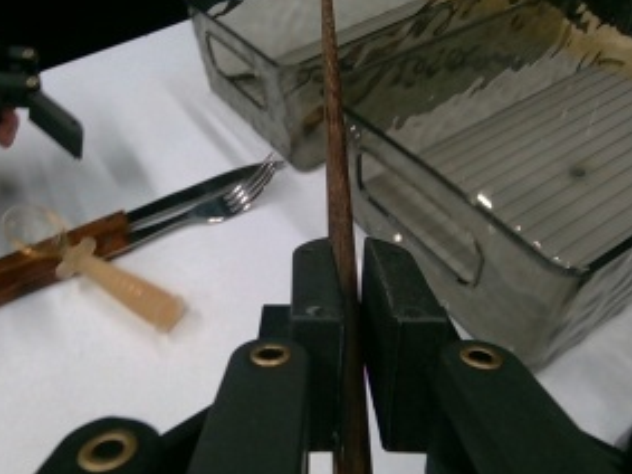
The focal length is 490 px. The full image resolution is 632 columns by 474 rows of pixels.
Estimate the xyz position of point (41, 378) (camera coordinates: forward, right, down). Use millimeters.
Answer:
(238, -138, 71)

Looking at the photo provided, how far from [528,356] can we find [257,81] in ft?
0.726

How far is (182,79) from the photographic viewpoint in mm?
426

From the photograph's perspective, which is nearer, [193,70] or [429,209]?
[429,209]

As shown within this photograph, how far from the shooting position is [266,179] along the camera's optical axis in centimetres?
31.5

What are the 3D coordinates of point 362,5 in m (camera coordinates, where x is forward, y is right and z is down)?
(0.450, 0.043, -0.213)

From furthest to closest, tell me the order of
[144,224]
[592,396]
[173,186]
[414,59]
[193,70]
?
[193,70] → [173,186] → [144,224] → [414,59] → [592,396]

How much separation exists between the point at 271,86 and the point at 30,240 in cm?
17.7

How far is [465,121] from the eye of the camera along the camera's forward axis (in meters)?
0.332

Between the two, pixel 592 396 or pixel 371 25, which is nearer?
pixel 592 396

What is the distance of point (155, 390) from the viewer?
0.227 metres

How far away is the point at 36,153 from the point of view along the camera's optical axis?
374 mm

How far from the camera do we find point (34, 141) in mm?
384

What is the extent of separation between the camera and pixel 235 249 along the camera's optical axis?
28.3 cm

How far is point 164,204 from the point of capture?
30.8 centimetres

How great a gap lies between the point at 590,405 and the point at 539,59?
23.4cm

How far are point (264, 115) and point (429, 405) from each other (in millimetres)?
277
